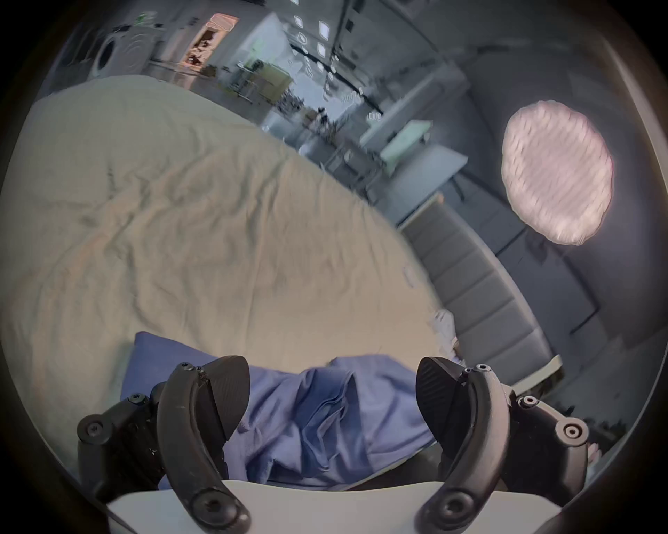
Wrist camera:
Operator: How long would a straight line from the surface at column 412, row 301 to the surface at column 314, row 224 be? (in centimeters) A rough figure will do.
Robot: The surface at column 412, row 301 and the surface at column 314, row 224 sit about 45 cm from each other.
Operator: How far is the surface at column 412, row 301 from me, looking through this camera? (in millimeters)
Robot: The z-distance from the camera to the surface at column 412, row 301 is 676 mm.
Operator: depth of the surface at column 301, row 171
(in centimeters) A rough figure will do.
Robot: The estimated depth of the surface at column 301, row 171 from the camera is 75 cm.
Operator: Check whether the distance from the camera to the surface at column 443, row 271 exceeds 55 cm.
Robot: Yes.
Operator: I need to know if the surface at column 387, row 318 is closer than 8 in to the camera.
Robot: No.
